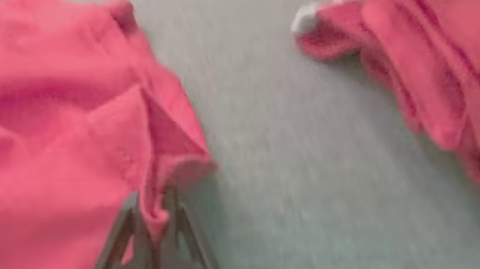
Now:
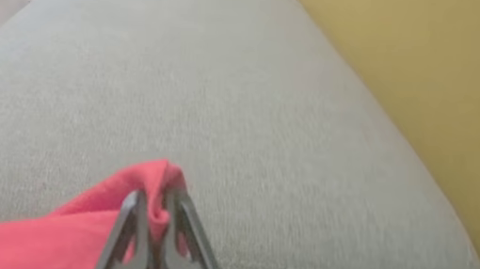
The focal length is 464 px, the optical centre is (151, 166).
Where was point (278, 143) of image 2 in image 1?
out of view
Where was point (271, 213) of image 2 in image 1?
out of view
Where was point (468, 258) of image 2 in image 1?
out of view
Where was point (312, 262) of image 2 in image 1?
out of view
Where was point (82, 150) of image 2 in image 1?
out of view
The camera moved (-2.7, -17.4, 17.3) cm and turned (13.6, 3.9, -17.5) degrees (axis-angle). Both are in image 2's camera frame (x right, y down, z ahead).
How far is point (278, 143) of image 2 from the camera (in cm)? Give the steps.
In image 1: out of view, so can't triangulate
Depth ≈ 41.9 cm
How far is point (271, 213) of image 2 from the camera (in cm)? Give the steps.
In image 1: out of view, so can't triangulate
Depth ≈ 35.1 cm
